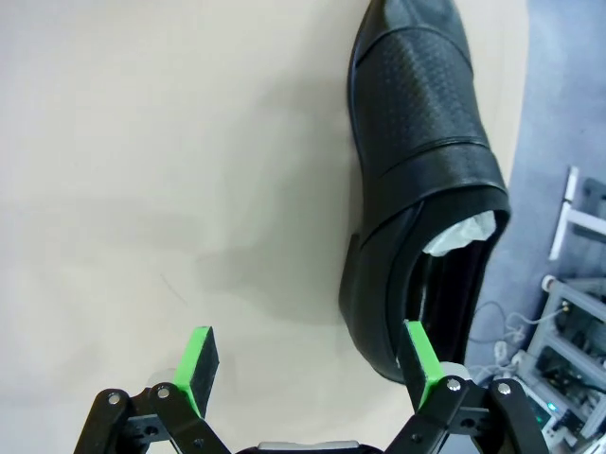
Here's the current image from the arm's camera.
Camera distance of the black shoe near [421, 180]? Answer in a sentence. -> The black shoe near [421, 180] is at a depth of 15.1 centimetres.
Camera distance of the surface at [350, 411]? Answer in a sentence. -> The surface at [350, 411] is at a depth of 29.4 centimetres.
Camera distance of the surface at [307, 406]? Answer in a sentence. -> The surface at [307, 406] is at a depth of 28.0 centimetres.
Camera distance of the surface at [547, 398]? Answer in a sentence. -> The surface at [547, 398] is at a depth of 138.1 centimetres.
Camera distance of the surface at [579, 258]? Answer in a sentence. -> The surface at [579, 258] is at a depth of 160.2 centimetres.
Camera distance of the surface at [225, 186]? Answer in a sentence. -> The surface at [225, 186] is at a depth of 21.1 centimetres.
